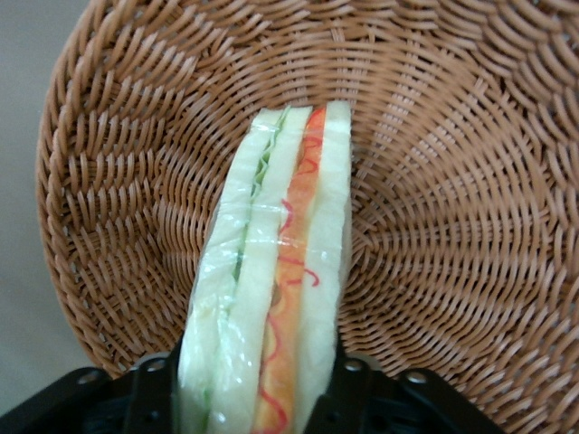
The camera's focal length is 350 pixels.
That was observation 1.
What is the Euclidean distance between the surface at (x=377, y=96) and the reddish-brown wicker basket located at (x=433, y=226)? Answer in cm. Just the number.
7.3
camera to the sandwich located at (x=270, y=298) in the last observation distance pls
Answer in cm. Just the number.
11.3
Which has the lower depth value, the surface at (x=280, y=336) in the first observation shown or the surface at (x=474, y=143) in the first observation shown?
surface at (x=280, y=336) in the first observation shown
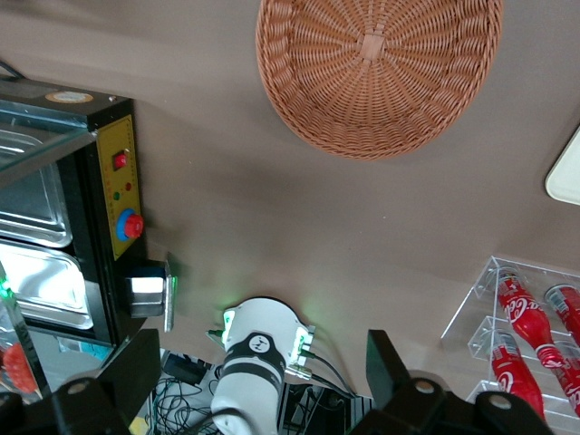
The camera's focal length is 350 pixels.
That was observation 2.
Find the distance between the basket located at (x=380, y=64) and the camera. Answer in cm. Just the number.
48.4
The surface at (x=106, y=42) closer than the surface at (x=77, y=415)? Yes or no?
no
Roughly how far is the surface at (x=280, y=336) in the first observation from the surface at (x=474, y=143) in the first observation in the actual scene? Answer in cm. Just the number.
13.1
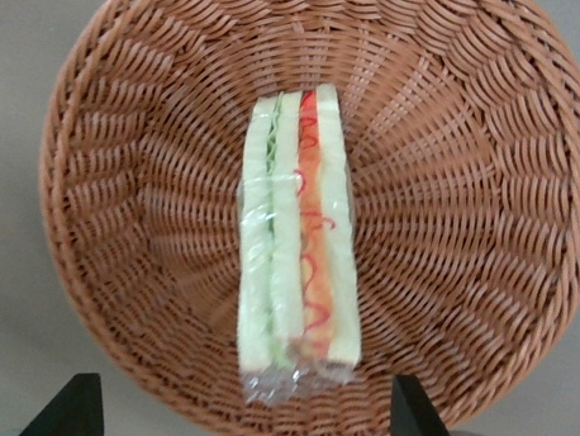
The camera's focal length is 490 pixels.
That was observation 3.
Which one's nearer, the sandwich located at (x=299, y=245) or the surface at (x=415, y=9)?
sandwich located at (x=299, y=245)
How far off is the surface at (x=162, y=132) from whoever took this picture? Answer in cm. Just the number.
29.9
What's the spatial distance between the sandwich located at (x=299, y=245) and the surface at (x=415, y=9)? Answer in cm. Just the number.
13.4
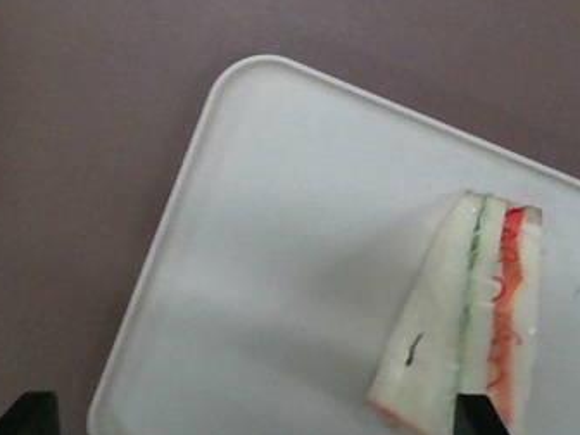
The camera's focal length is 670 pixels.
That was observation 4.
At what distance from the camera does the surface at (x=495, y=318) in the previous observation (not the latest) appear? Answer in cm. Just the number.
27.6
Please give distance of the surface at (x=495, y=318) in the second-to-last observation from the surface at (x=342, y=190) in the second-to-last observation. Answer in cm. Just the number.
12.3
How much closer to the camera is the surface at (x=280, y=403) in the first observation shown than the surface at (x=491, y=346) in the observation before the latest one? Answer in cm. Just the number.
17.1
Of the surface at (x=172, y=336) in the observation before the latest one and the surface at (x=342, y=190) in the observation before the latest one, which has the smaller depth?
surface at (x=342, y=190) in the observation before the latest one
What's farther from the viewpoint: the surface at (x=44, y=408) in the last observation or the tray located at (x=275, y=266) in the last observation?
tray located at (x=275, y=266) in the last observation
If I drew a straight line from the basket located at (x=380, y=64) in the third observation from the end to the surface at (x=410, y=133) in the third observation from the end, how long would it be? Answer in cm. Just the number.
10.3
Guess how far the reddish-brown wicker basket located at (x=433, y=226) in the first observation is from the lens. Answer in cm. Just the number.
18.4
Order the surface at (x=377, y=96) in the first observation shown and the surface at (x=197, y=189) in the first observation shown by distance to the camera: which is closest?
surface at (x=377, y=96) in the first observation shown
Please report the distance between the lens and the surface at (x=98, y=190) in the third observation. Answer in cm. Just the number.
29.1
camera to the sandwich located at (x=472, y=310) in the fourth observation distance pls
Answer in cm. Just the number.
38.5
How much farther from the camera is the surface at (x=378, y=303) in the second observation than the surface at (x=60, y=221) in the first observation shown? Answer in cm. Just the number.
53.2
